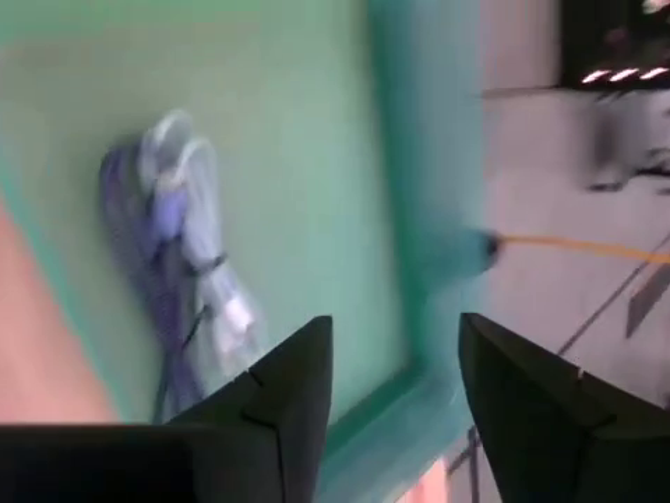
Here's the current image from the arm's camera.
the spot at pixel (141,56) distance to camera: 17.4 cm
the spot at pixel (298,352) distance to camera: 8.1 cm
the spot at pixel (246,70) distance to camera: 20.1 cm
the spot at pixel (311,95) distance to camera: 22.3 cm
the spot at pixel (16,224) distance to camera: 16.2 cm
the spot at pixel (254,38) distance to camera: 20.0 cm
